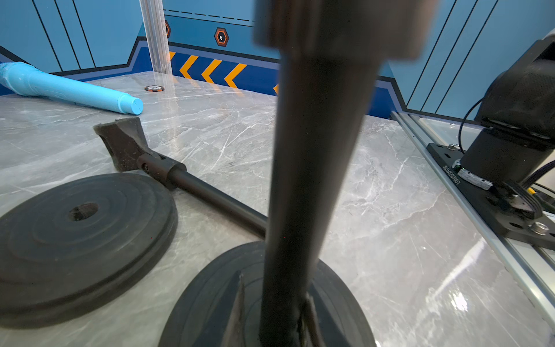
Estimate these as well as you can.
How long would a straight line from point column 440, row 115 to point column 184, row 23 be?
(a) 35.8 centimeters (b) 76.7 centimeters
b
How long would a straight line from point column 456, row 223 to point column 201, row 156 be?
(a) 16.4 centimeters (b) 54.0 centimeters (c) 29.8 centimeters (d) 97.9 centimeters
c
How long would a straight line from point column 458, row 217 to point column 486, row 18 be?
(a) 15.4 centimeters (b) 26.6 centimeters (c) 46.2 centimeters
c
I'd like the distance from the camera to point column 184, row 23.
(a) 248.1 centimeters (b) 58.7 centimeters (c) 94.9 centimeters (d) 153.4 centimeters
b
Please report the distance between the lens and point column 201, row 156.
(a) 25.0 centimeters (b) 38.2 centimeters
a
